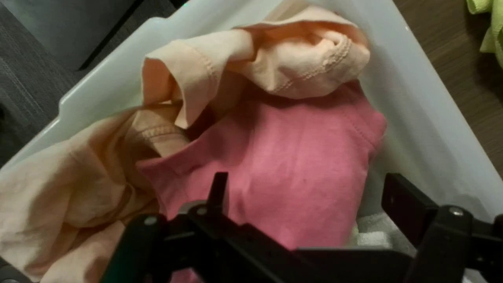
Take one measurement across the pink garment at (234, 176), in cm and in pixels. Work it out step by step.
Physical size ≈ 13.4 cm
Edge pixels: (153, 187), (369, 160)
Apparent size = √((369 − 153)² + (187 − 160)²) = 218 px
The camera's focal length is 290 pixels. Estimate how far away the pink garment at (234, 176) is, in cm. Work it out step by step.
Depth = focal length × physical size ÷ apparent size = 290 × 13.4 ÷ 218 = 17.8 cm
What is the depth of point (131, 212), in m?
0.208
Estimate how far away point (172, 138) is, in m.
0.171
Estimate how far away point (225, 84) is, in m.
0.170
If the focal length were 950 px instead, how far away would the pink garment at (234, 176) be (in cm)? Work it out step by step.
Depth = focal length × physical size ÷ apparent size = 950 × 13.4 ÷ 218 = 58.4 cm
